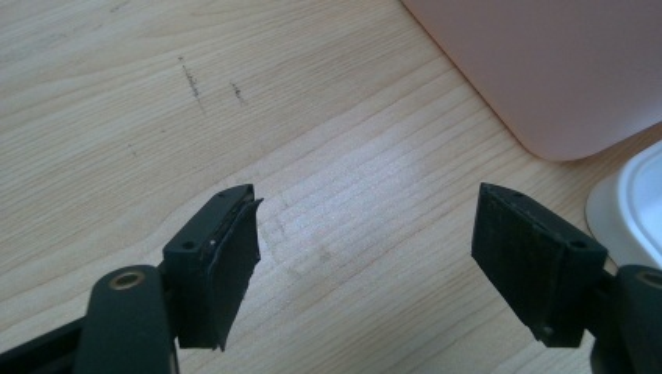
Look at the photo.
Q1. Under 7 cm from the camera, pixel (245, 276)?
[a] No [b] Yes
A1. [a] No

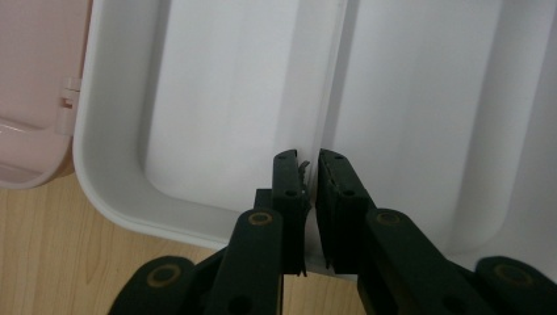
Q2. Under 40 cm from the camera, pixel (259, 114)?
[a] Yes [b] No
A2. [a] Yes

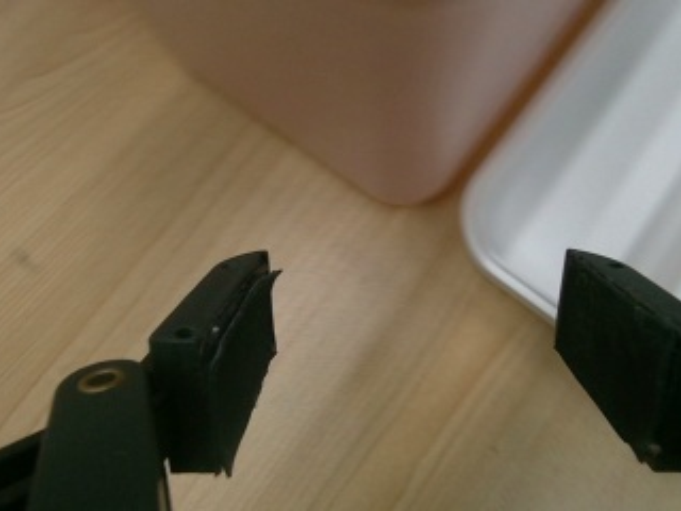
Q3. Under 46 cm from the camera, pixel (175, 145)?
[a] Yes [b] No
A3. [a] Yes

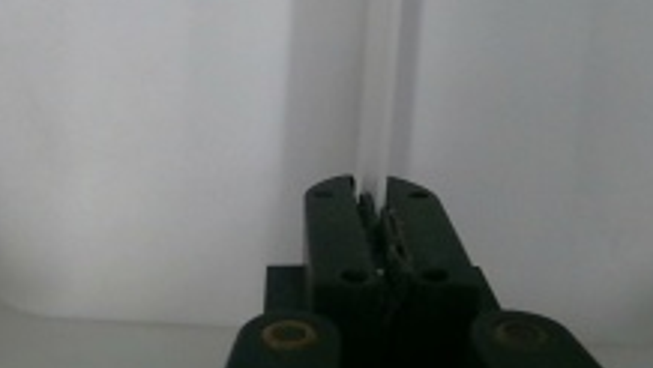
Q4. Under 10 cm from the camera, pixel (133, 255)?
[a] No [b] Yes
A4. [a] No

